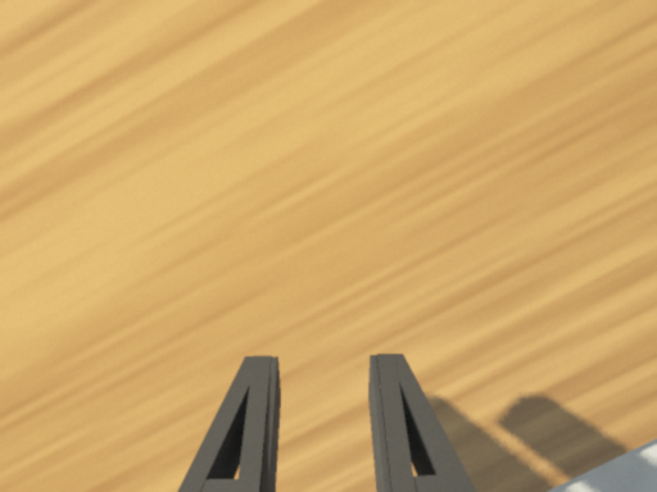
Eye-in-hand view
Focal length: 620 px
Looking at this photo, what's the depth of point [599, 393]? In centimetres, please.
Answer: approximately 13.3 cm
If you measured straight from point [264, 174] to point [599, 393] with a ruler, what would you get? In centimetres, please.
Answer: approximately 8.5 cm
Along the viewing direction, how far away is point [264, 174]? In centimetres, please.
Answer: approximately 11.4 cm
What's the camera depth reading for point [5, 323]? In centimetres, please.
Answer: approximately 11.9 cm
